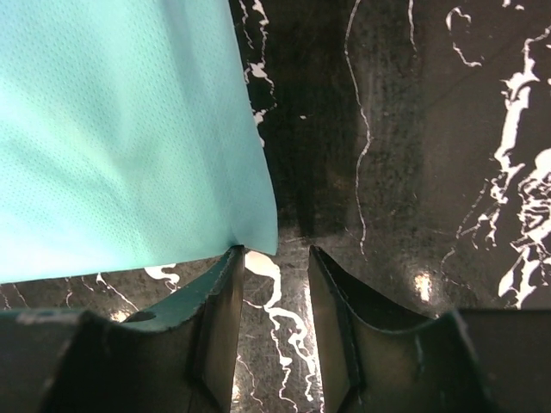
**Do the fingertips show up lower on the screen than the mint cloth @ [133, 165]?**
Yep.

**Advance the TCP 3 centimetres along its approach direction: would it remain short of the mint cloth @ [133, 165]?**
Nope.

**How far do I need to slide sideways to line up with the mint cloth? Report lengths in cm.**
Left 5.4 centimetres.

